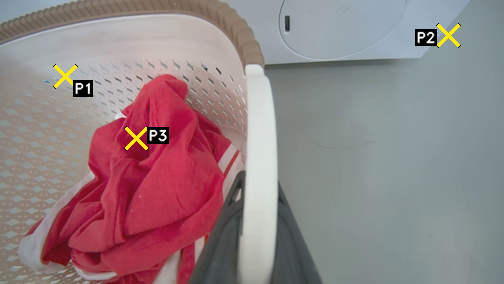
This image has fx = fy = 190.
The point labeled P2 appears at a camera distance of 21.3 centimetres.
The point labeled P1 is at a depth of 19.9 centimetres.
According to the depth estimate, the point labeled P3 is 18.1 centimetres from the camera.
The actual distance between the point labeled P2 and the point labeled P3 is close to 36.8 centimetres.
